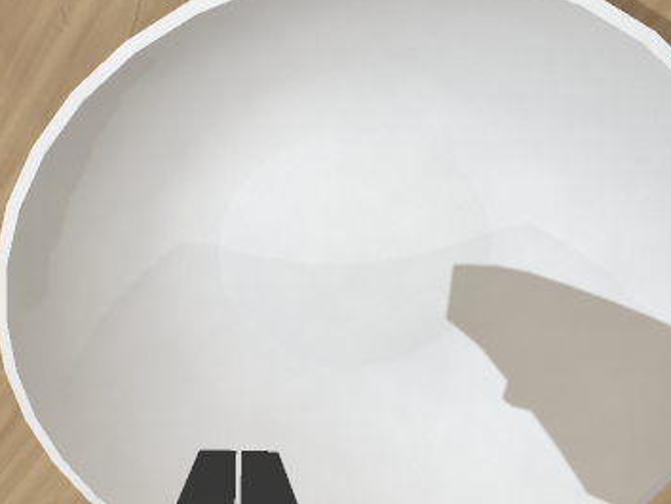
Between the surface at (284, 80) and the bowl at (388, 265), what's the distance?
67 mm
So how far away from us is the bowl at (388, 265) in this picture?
235 mm
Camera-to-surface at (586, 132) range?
201 mm
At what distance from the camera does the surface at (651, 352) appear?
223 mm
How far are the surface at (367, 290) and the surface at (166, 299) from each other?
61 mm
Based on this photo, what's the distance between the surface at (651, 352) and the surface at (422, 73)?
98 mm
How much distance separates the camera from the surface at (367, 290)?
239 mm
